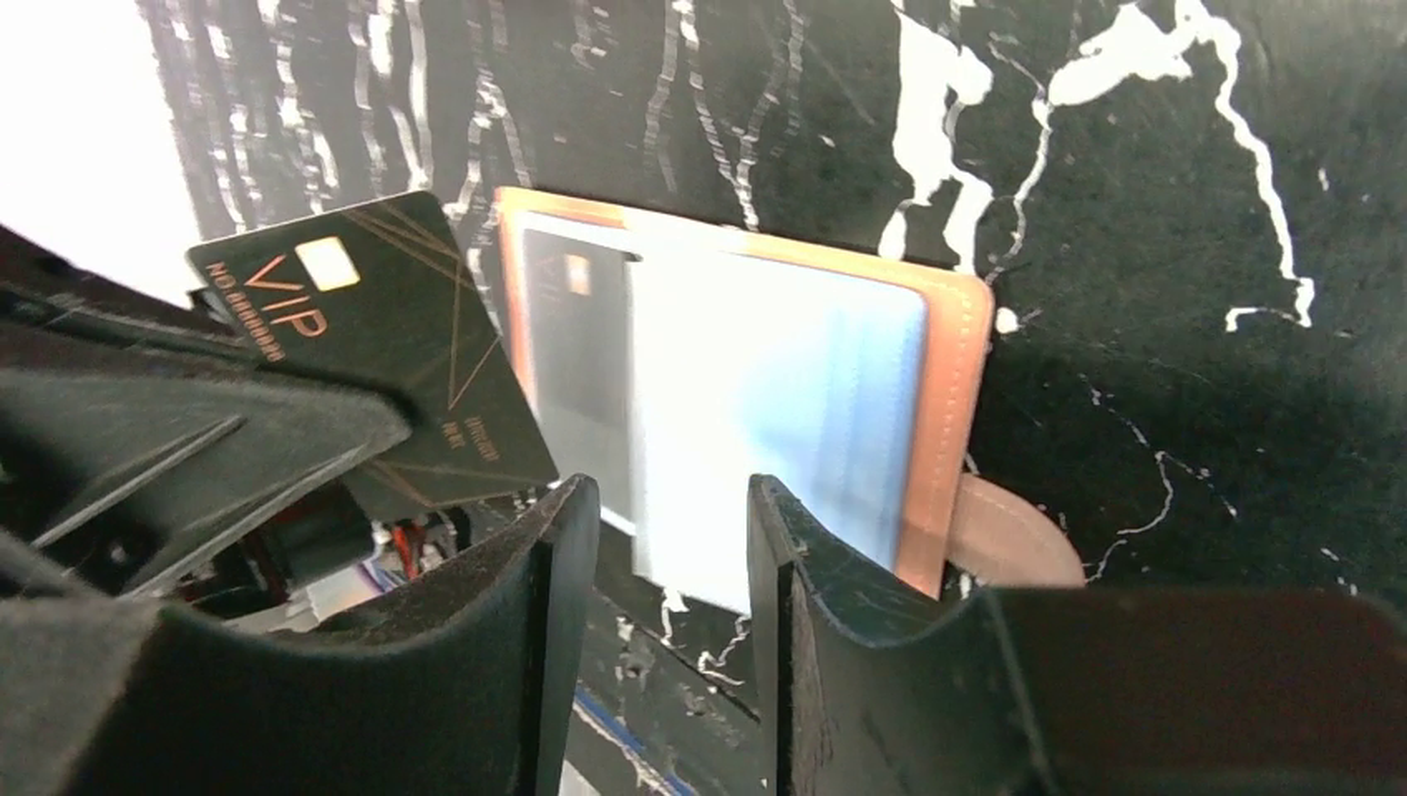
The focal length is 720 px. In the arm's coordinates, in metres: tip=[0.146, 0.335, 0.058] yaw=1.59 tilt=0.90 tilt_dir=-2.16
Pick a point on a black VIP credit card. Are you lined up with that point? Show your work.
Black VIP credit card: at (344, 286)
Spot straight below the gripper: (782, 434)
Error right in the picture: about -0.067 m
Error up in the picture: about 0.037 m
Picture right, in the arm's axes = (cos(yaw), sin(yaw)) = (cos(1.59), sin(1.59)) = (-0.019, 1.000)
Picture up, in the arm's axes = (-sin(yaw), cos(yaw)) = (-1.000, -0.019)
Move = error right * picture right + error up * picture up = -0.067 * (-0.019, 1.000) + 0.037 * (-1.000, -0.019) = (-0.036, -0.068) m
Target = tip + move = (0.146, 0.335) + (-0.036, -0.068) = (0.110, 0.267) m
Length of the move = sqrt((-0.036)^2 + (-0.068)^2) = 0.077 m
Lined up (within 0.02 m)? 0.077 >= 0.02, so no
